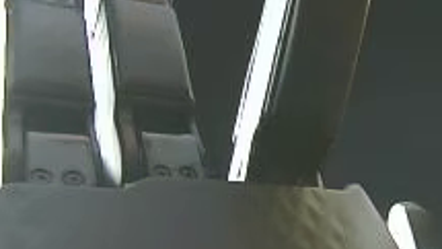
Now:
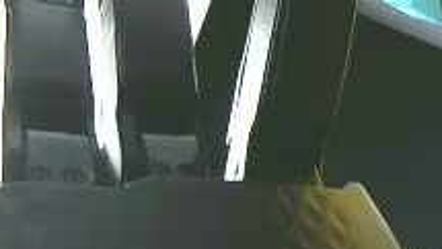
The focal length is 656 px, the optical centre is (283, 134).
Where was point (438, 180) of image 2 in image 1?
[414, 111]
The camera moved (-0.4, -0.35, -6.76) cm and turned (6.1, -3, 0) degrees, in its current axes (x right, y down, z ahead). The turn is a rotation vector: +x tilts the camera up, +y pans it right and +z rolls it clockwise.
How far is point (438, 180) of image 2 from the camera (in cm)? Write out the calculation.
In image 1: (414, 111)
Lens distortion: small
With the camera's turn undone = (414, 111) rotated by (-6.1, 3, 0) degrees = (450, 181)
Parallax in x = 450 - 438 = 12 px
Pixels from centre = 450 - 283 = 167 px
Depth = (focal length * move right - pixels from centre * move ahead) / parallax = (656 * (-0.4) - 167 * (-6.76)) / 12 = (-262.4 - (-1128.92)) / 12 = 866.52 / 12 = 72.2 cm
